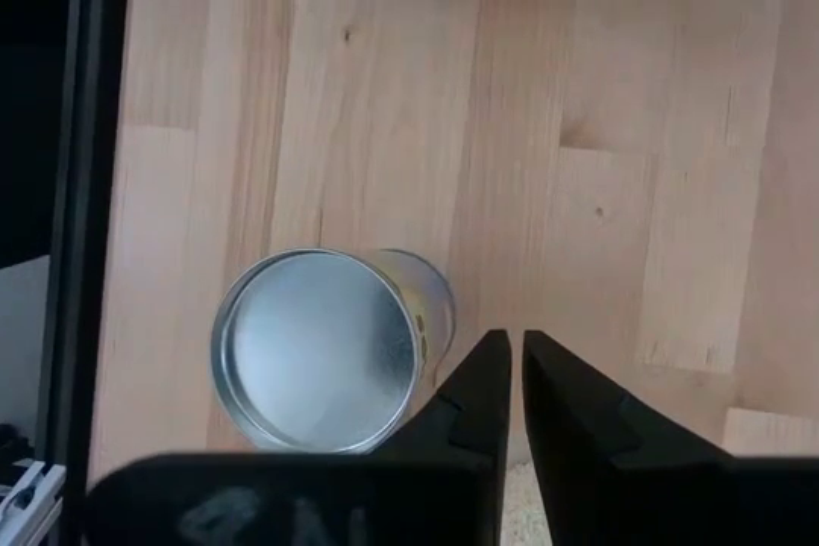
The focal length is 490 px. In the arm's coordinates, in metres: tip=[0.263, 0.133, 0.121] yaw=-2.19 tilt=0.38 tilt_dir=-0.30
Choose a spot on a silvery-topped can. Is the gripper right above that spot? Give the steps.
Silvery-topped can: pixel (316, 352)
Spot straight below the gripper: (529, 311)
Gap right in the image ≈ -0.065 m
Gap up in the image ≈ -0.007 m
Image right, in the arm's axes = (cos(yaw), sin(yaw)) = (cos(-2.19), sin(-2.19)) = (-0.580, -0.814)
Image up, in the arm's axes = (-sin(yaw), cos(yaw)) = (0.814, -0.580)
Move = gap right × image right + gap up × image up = -0.065 × (-0.580, -0.814) + (-0.007) × (0.814, -0.580) = (0.032, 0.057) m
Goal = tip + move = (0.263, 0.133) + (0.032, 0.057) = (0.295, 0.190) m
Distance to move = √(0.032² + 0.057²) = 0.065 m
Lined up (within 0.02 m)? 0.065 ≥ 0.02, so no
